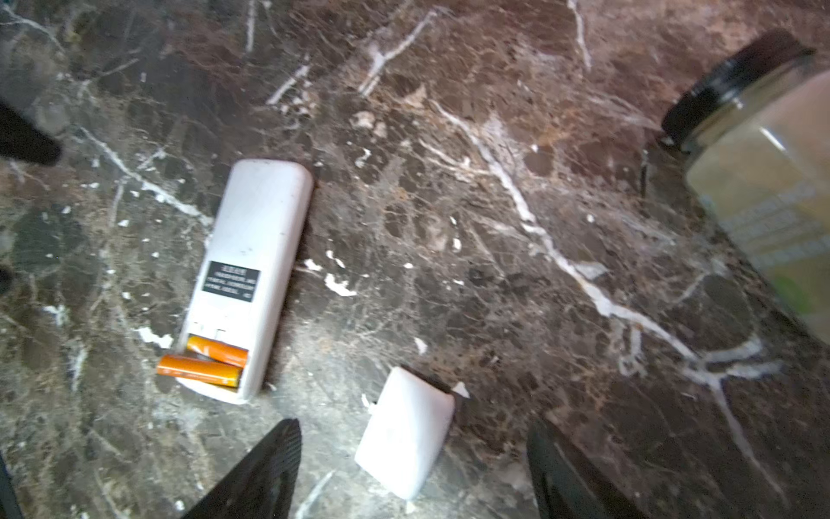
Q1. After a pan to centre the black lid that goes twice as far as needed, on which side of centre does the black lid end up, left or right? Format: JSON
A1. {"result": "left"}

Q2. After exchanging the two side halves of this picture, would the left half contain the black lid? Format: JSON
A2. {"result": "yes"}

